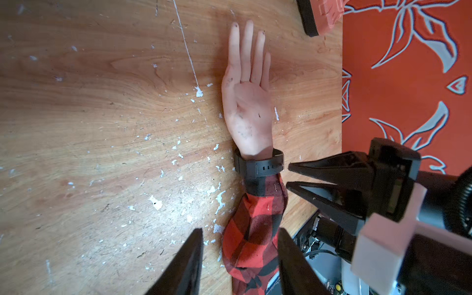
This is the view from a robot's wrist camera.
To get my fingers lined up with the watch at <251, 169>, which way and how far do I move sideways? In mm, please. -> Close to 18 millimeters to the right.
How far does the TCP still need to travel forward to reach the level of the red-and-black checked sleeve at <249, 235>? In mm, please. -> 94 millimeters in the pointing direction.
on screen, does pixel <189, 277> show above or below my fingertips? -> Pixel <189, 277> appears below the fingertips in the image.
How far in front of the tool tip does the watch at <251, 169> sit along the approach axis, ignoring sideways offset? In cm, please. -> That'd be 13.2 centimeters.
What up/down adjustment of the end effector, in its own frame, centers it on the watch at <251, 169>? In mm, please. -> The TCP, moving up or down in the gripper's frame to center on the watch at <251, 169>, needs to go 50 millimeters down.
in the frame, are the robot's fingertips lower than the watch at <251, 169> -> Yes.
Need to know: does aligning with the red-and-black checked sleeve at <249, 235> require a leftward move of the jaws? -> No
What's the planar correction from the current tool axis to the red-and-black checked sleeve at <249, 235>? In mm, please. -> The gripper should go 16 millimeters to the right and 130 millimeters down.
